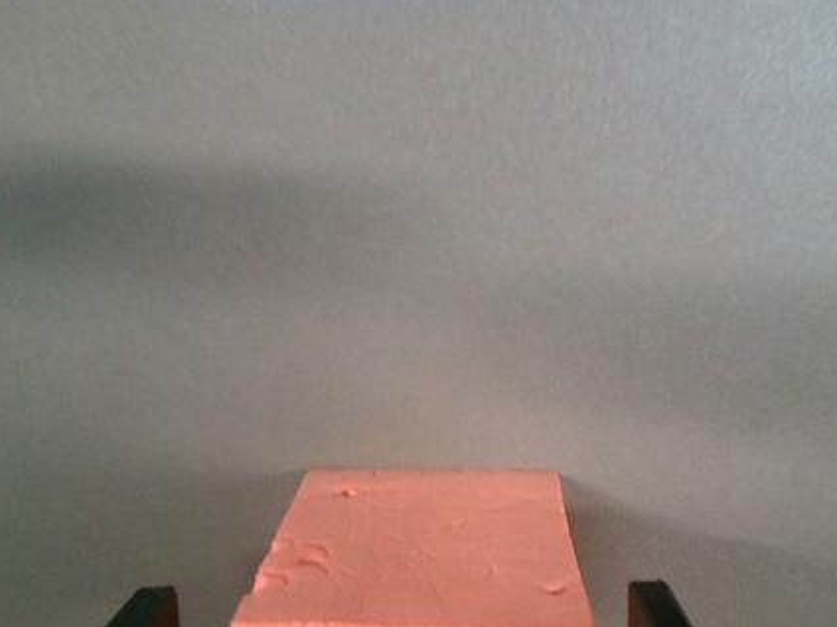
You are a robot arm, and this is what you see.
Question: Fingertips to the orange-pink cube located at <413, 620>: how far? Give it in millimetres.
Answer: About 40 mm straight-line.

